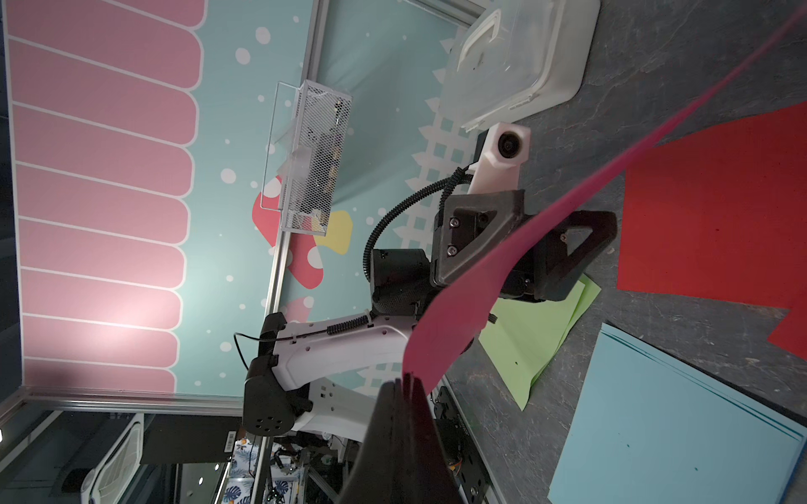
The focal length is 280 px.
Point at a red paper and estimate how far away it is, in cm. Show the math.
Location: (716, 191)
Edge pixels: (712, 127), (712, 298)
Size in pixels = 298 − 127 = 171 px
Real size ≈ 14.8 cm
Depth = focal length × real size ÷ size in pixels = 280 × 14.8 ÷ 171 = 24.2 cm
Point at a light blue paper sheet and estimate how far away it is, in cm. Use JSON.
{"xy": [671, 439], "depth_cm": 25.4}
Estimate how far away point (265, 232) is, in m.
0.67
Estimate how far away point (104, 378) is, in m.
0.69
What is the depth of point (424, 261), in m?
0.30
